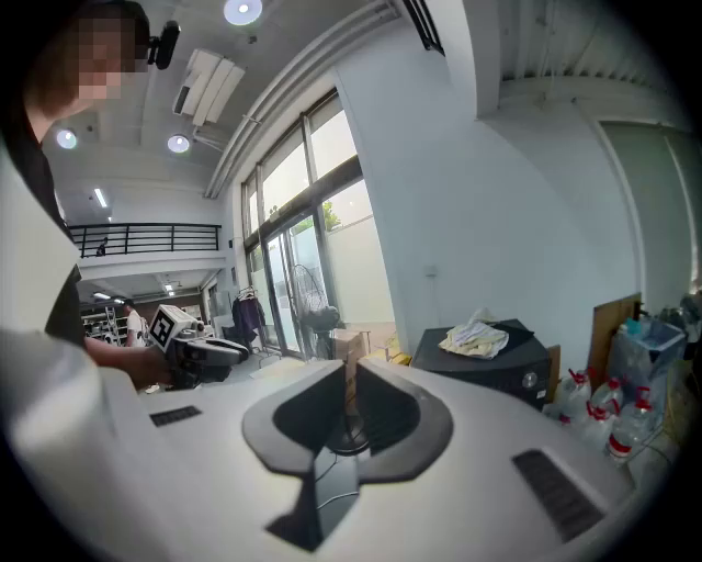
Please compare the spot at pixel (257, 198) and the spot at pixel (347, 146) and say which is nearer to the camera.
The spot at pixel (347, 146)
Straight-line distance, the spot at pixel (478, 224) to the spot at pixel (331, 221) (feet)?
Roughly 5.8 ft
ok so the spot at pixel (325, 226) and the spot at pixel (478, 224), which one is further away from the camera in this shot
The spot at pixel (325, 226)
